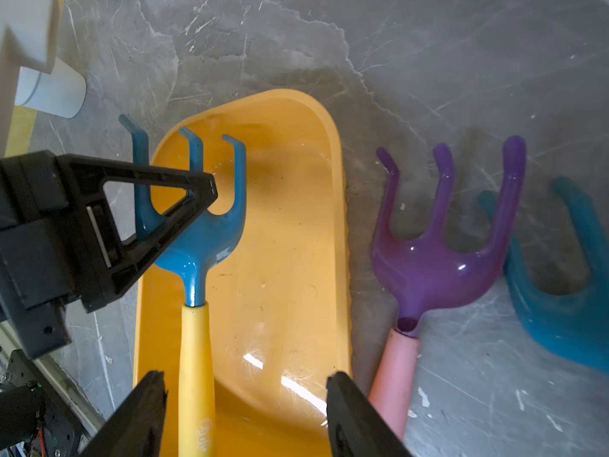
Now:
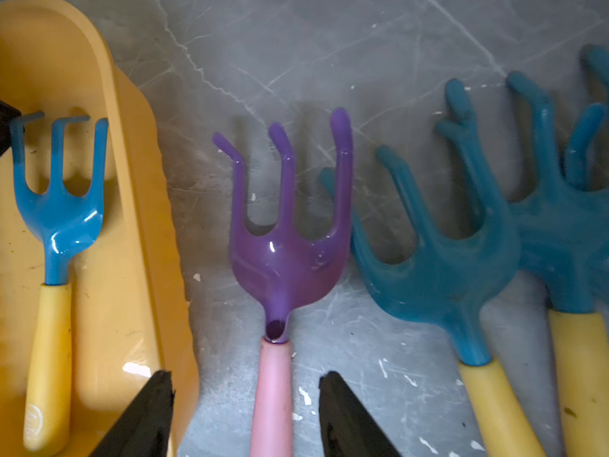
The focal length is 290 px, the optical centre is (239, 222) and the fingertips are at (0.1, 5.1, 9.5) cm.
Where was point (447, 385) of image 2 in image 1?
[605, 444]
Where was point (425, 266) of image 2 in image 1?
[596, 306]
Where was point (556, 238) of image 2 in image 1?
out of view
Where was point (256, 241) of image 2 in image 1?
[399, 244]
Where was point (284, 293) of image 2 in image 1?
[420, 295]
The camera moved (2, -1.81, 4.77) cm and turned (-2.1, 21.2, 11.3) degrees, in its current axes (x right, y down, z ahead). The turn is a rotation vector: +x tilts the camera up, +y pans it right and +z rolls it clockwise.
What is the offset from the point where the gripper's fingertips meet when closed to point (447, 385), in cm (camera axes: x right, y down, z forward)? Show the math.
Same point in image 1: (605, 444)
Lens distortion: small
Corrected for the turn = (605, 444) rotated by (2.1, -21.2, -11.3) degrees = (427, 323)
Disparity in y = 323 − 385 = -62 px
Pixels from centre = 323 − 222 = 101 px
Depth = (focal length × move down − pixels from centre × move ahead) / disparity = (290 × (-1.81) − 101 × 4.77) / (-62) = (-524.9 − 481.77) / (-62) = -1006.67 / (-62) = 16.2 cm
Right of the camera ≈ 11.6 cm
Down from the camera ≈ 8.5 cm
From the fingertips = (right, down, depth) − fingertips = (11.6, 8.5, 16.2) − (0.1, 5.1, 9.5) = (11.5, 3.4, 6.7) cm
Between the fingers? no
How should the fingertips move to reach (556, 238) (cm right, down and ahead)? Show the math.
Same point in image 1: out of view, so can't triangulate
Depth ≈ 14.0 cm
Right of the camera = (x − centre x) × depth / focal length = (556 − 239) × 14.0 / 290 = 15.3 cm
Down from the camera = (y − centre y) × depth / focal length = (238 − 222) × 14.0 / 290 = 0.8 cm
From the fingertips = (right, down, depth) − fingertips = (15.3, 0.8, 14.0) − (0.1, 5.1, 9.5) = (15.2, -4.3, 4.5) cm
Between the fingers? no
